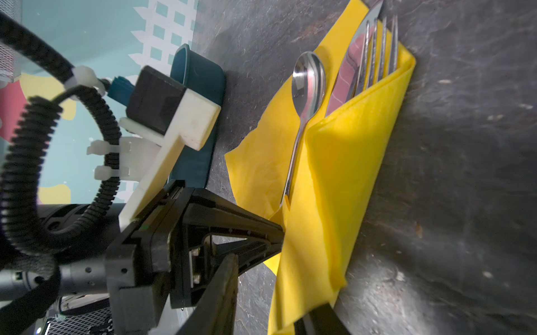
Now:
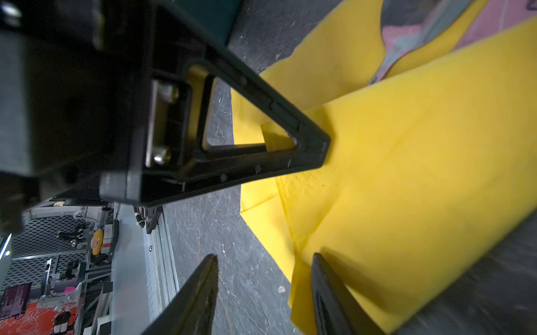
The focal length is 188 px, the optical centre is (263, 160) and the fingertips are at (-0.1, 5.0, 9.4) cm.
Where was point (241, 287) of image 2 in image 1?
[256, 306]
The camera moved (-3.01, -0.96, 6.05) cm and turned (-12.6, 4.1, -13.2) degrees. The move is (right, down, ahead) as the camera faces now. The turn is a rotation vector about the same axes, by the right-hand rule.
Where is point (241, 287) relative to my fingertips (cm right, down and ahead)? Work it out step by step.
Same point in image 1: (256, 306)
Lens distortion: small
Without the rotation = (256, 306) rotated by (12.6, -4.1, 13.2) degrees = (219, 244)
Shift in y = 244 - 287 = -43 px
Pixels from centre = 244 - 160 = 84 px
Depth = (focal length * move down - pixels from centre * move ahead) / shift = (188 * (-0.96) - 84 * 6.05) / (-43) = (-180.48 - 508.2) / (-43) = -688.68 / (-43) = 16.0 cm
Right of the camera ~ -1.9 cm
Down from the camera ~ 10.1 cm
Offset = (right, down, depth) - fingertips = (-1.9, 10.1, 16.0) - (-0.1, 5.0, 9.4) = (-1.8, 5.1, 6.6) cm
Between the fingers? no
